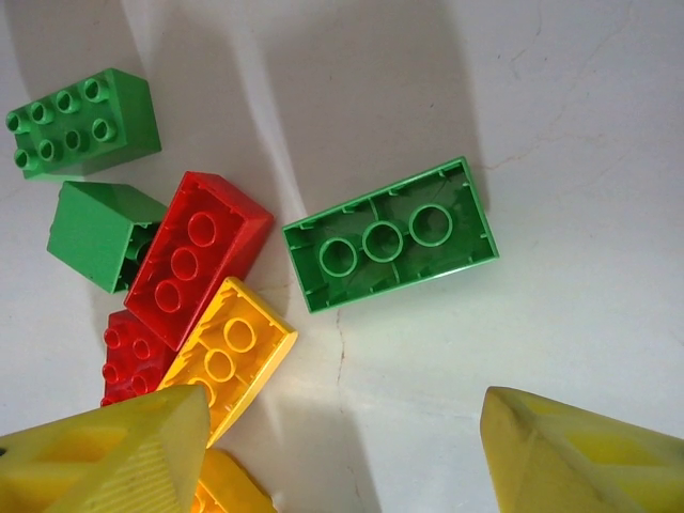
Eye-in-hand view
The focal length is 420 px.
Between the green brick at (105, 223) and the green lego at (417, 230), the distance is 11.7 cm.
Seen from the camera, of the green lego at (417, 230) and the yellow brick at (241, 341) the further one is the yellow brick.
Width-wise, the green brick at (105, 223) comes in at 4.0 cm.
